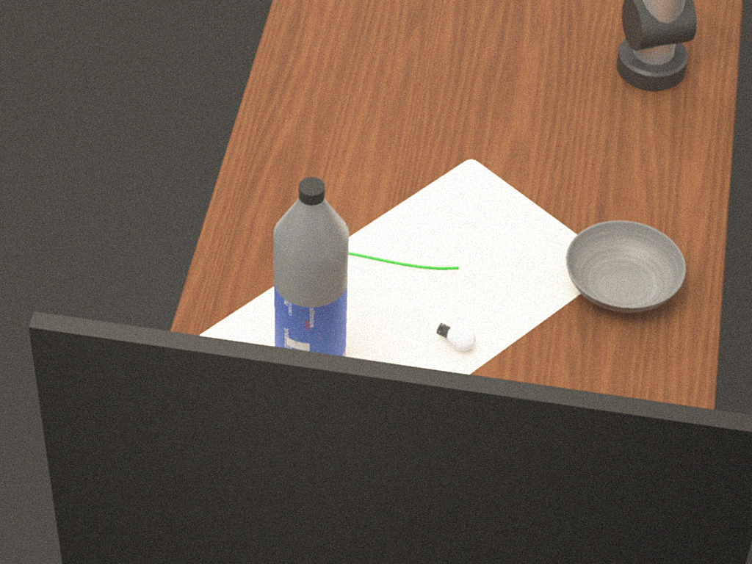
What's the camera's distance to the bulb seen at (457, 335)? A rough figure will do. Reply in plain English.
About 8 feet.
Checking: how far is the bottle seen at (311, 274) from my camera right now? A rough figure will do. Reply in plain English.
Maybe 8 feet.
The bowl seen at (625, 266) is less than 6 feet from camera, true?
no
